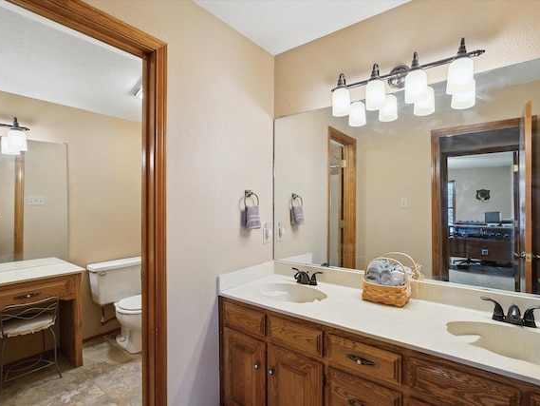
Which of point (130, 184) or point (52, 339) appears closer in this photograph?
point (52, 339)

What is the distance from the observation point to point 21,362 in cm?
230

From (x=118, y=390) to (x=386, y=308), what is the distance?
206 centimetres

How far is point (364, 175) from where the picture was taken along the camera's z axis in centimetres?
175

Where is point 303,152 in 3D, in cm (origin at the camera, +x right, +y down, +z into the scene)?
(26, -39, 207)

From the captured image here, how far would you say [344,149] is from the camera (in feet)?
6.05

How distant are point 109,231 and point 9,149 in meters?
1.09

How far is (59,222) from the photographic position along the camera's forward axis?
2548 millimetres

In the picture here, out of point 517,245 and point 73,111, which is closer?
point 517,245

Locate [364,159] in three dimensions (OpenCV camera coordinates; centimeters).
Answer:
(63, -29, 175)

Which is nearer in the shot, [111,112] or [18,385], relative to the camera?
[18,385]

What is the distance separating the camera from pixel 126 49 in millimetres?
1356

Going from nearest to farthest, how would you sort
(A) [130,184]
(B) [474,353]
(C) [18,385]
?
(B) [474,353]
(C) [18,385]
(A) [130,184]

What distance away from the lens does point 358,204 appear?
1.80m

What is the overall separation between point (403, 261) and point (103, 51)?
2.45m

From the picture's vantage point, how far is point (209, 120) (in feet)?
5.39

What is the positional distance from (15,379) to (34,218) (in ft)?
4.16

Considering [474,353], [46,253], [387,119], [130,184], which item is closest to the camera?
[474,353]

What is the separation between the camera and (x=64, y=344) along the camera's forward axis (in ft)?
8.16

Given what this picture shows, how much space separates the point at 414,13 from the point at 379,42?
0.71ft

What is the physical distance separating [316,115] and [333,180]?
48cm

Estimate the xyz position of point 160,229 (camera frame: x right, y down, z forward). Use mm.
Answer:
(-564, 138, 1402)

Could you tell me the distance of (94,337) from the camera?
2.77 metres
